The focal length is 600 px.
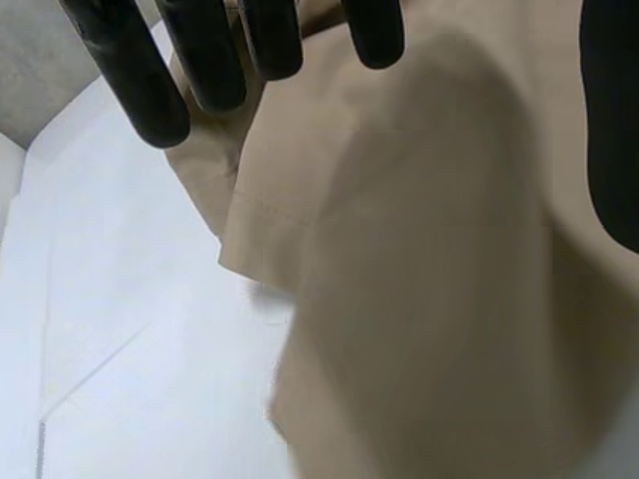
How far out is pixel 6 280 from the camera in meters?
0.546

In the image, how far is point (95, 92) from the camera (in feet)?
2.435

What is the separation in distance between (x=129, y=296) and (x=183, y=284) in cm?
5.2

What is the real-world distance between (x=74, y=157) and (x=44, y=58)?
0.234m

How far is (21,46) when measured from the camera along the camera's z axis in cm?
74.0

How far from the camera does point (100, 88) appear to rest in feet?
2.416

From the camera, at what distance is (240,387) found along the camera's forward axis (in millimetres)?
299

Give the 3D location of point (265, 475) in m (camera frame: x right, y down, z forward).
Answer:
(-0.023, 0.103, 0.267)

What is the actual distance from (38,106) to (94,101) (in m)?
0.116

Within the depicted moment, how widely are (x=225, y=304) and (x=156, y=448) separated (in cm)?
8.0

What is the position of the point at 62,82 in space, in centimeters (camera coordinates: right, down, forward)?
(-33.0, -20.4, 77.7)

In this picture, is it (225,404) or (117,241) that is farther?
(117,241)

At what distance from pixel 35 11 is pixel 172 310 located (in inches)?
21.46

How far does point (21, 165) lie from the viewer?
0.752m

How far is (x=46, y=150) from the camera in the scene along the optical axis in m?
0.723

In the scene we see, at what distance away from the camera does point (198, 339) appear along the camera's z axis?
1.104ft

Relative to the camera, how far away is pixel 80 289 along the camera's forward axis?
445 mm

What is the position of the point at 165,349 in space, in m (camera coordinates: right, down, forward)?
(-0.087, 0.063, 0.349)

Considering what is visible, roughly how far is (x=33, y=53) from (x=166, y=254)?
1.621 ft
